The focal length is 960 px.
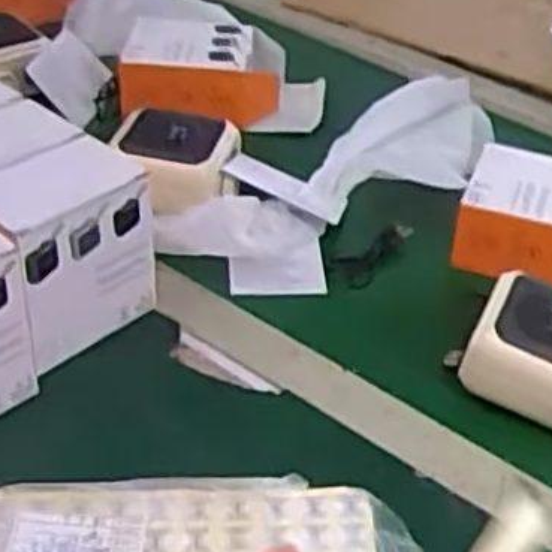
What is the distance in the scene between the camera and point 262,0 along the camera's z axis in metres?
1.130

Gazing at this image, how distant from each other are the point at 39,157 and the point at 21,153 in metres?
0.017

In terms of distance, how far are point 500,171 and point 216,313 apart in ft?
0.827

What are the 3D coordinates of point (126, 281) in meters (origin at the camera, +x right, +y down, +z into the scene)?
(-0.097, 0.003, 0.653)

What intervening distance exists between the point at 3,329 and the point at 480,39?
671 millimetres

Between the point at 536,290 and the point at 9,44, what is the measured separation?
547 mm

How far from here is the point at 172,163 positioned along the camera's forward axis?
2.467 feet

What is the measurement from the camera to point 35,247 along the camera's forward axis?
575mm

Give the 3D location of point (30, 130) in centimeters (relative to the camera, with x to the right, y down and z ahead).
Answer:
(-16.1, -9.8, 66.1)

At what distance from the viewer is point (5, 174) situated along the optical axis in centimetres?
60.9

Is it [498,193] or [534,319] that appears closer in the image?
[534,319]

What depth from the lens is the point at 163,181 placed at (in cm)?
76.0

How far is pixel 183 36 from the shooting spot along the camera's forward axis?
0.941 meters

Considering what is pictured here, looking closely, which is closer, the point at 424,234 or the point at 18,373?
the point at 18,373

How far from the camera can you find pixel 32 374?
0.615 metres

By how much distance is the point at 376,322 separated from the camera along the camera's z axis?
0.724 metres

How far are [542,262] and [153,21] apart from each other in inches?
18.35

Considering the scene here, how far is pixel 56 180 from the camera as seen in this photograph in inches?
23.70

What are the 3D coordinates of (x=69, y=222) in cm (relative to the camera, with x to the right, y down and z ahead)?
(-12.0, -3.3, 58.5)

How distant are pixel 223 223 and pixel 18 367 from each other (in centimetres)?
16.9
